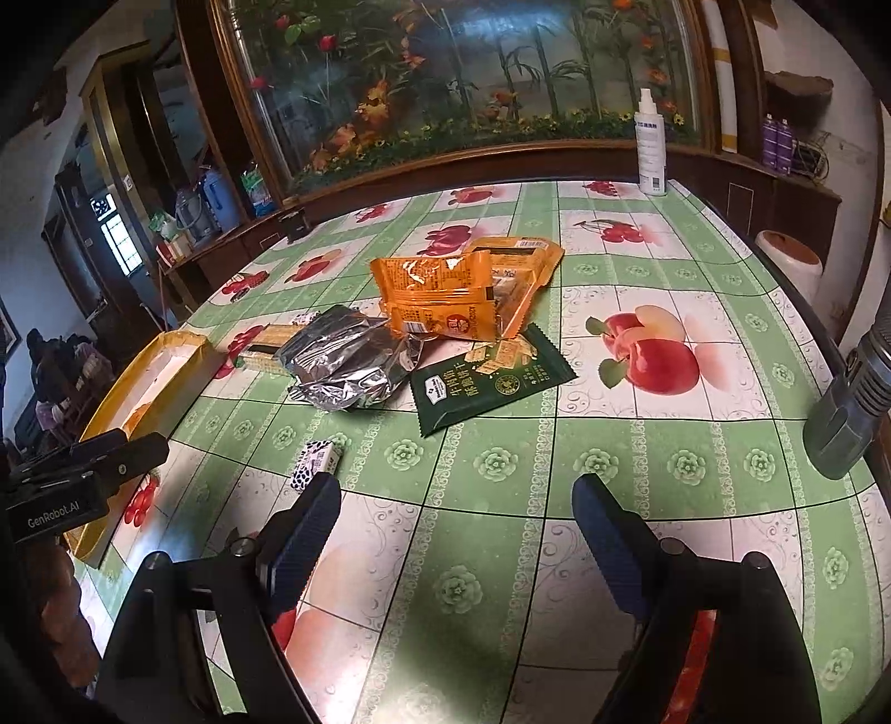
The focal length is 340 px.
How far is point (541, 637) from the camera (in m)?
0.106
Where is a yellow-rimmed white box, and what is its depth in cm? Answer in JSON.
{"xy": [166, 347], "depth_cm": 36.2}
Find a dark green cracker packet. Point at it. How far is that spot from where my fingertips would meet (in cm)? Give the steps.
Where the fingertips would meet: at (457, 478), depth ≈ 12.9 cm
Dark green cracker packet: at (490, 379), depth ≈ 19.9 cm
Forward = object depth - fingertip depth = 19.9 - 12.9 = 7.0 cm
Right of the fingertips ≈ 2.0 cm
Down from the fingertips ≈ -3.9 cm
Distance = √(forward² + right² + down²) = √(7.0² + 2.0² + (-3.9)²) = 8.3 cm
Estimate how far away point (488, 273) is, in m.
0.210
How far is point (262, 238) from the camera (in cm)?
128.8
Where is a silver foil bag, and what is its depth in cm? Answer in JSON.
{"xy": [346, 362], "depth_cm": 20.4}
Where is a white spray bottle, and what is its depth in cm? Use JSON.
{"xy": [651, 145], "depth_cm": 33.9}
